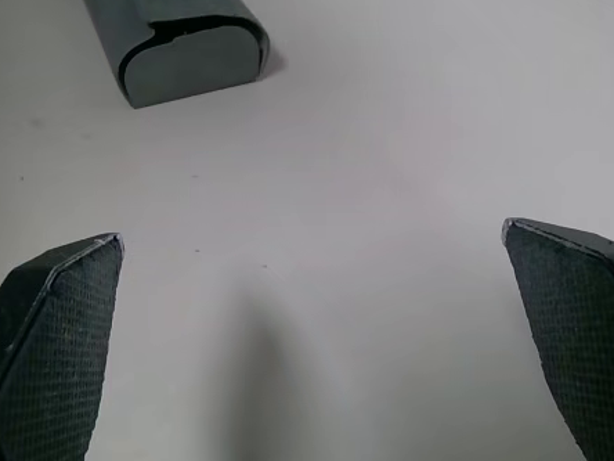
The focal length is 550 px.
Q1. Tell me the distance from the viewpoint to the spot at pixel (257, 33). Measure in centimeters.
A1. 22.2

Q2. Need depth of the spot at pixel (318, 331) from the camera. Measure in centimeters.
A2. 16.0

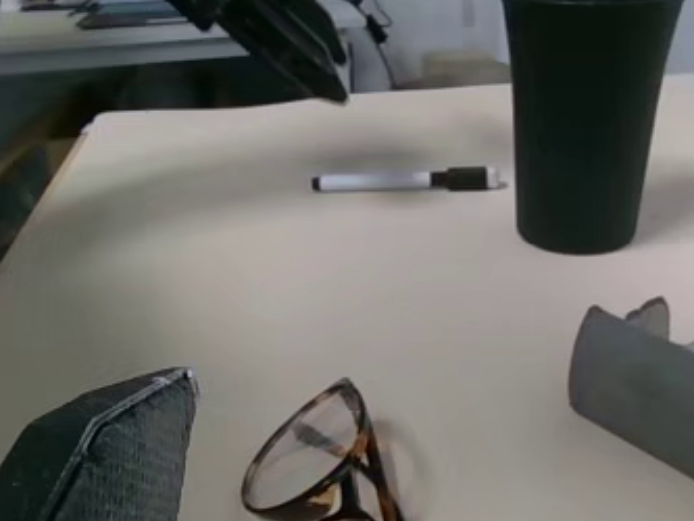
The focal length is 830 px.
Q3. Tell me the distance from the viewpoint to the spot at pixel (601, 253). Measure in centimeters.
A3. 39.3

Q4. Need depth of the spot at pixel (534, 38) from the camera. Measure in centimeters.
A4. 35.7

